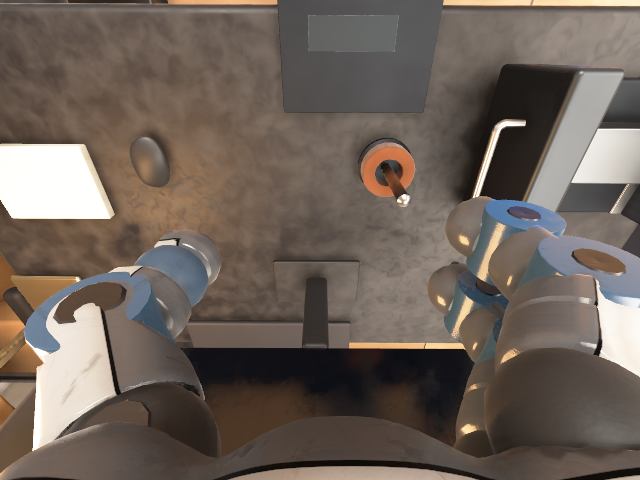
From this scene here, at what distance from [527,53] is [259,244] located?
2.091ft

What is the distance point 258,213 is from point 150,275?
0.590m

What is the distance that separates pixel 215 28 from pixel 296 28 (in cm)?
13.4

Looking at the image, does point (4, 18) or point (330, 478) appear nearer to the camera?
point (330, 478)

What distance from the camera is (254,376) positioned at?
50.6cm

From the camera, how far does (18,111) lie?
0.546 m

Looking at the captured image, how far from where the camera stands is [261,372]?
20.17 inches

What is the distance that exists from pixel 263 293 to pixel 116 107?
521 mm

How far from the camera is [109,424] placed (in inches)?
1.69

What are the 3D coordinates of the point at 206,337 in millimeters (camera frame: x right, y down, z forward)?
(-338, 291, 863)

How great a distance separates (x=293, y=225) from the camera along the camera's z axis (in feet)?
2.226

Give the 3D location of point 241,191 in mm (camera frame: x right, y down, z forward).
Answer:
(-172, -106, 632)

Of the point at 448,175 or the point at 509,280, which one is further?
the point at 448,175

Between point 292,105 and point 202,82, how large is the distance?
16.4 centimetres

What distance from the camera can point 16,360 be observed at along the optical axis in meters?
1.108

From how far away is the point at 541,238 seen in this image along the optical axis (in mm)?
75

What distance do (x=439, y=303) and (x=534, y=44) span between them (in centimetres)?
60.3

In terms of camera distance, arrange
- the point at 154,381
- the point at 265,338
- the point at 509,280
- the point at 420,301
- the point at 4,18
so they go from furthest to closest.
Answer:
the point at 265,338
the point at 420,301
the point at 4,18
the point at 509,280
the point at 154,381

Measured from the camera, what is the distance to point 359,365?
20.65 inches

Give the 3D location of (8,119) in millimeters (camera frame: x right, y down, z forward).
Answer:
(-596, -230, 553)

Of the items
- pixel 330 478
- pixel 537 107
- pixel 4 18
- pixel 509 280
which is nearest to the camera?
pixel 330 478

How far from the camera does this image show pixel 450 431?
1.422ft

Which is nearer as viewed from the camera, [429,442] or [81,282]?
[429,442]
